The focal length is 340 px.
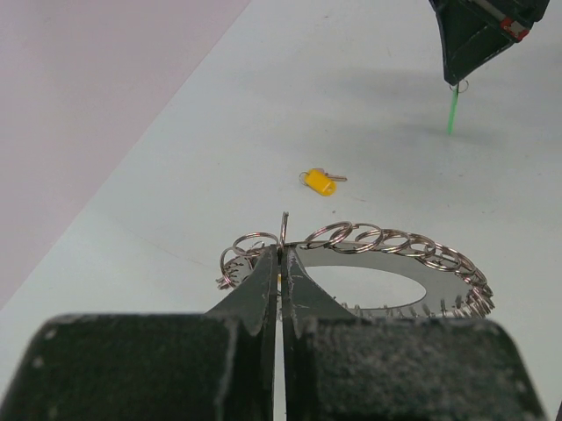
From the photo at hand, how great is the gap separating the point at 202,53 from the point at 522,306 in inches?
27.32

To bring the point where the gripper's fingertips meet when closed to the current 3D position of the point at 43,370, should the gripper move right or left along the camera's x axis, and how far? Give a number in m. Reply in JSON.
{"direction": "left", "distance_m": 0.020}

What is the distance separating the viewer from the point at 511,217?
331 mm

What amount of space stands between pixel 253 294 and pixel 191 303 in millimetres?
366

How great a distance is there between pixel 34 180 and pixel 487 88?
671 millimetres

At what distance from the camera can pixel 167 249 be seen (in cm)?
49.3

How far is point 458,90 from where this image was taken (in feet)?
1.404

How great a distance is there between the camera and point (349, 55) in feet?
1.794

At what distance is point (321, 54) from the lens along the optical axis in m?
0.576

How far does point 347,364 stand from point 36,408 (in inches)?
1.09

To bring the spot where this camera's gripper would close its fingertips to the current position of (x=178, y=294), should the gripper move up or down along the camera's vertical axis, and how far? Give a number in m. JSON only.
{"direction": "down", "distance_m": 0.088}

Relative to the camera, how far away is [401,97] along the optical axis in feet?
1.513

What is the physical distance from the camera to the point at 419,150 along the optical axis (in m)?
0.409

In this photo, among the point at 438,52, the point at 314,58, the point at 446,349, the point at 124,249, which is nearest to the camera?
the point at 446,349

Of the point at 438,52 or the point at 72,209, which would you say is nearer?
the point at 438,52

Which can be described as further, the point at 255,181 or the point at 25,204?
the point at 25,204

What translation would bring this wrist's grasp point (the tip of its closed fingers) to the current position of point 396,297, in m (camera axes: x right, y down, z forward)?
(0.111, 0.065, 0.183)

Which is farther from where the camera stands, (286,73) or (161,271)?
(286,73)

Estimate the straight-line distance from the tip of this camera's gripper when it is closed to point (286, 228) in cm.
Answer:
28.2

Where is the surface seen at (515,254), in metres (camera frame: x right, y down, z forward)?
(0.213, 0.038, 0.311)

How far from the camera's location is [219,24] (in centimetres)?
71.7

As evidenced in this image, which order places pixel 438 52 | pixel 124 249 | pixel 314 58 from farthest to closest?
pixel 314 58 > pixel 124 249 > pixel 438 52

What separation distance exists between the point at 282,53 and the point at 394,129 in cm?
29.6

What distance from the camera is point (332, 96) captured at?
20.33 inches

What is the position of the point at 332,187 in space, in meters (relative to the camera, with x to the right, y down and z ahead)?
(0.060, -0.032, 0.430)

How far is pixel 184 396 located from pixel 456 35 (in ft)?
1.137

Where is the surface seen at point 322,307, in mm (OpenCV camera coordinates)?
(9, 23, 83)
